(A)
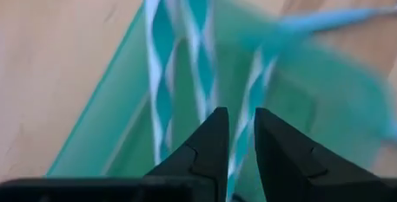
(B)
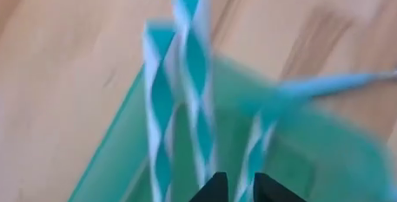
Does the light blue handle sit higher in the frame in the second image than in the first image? No.
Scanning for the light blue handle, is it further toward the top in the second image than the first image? No.
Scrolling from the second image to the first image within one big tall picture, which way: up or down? Down.
